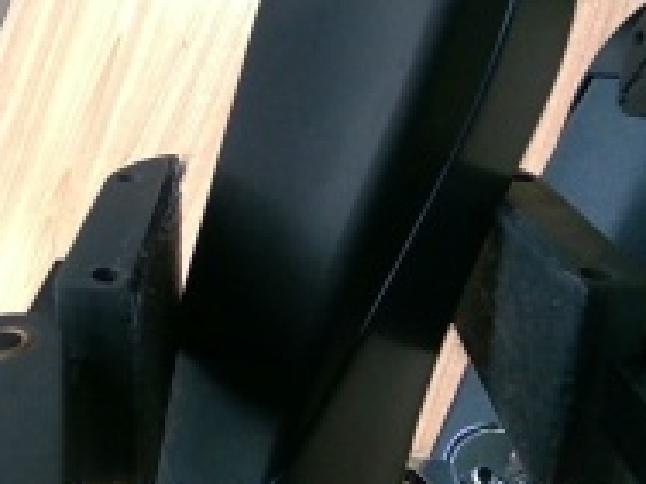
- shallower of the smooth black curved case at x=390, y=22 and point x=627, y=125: The smooth black curved case at x=390, y=22.
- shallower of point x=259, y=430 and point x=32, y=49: Point x=259, y=430.
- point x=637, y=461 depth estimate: 2.8 in.
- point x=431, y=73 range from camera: 2.7 in.
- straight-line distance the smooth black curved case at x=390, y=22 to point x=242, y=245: 1.1 in.
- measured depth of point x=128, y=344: 2.8 in.
